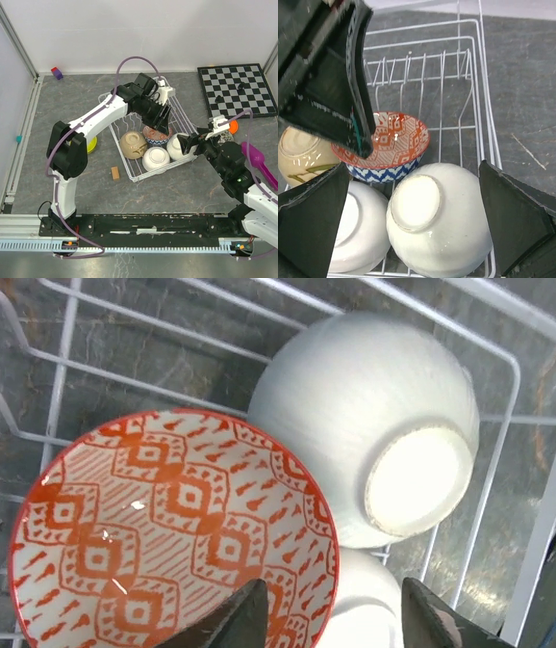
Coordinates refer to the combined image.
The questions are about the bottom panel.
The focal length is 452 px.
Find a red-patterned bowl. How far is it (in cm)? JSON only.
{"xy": [150, 537], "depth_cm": 17.9}
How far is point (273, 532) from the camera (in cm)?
18.1
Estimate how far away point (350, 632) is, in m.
0.222
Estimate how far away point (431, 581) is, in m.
0.348
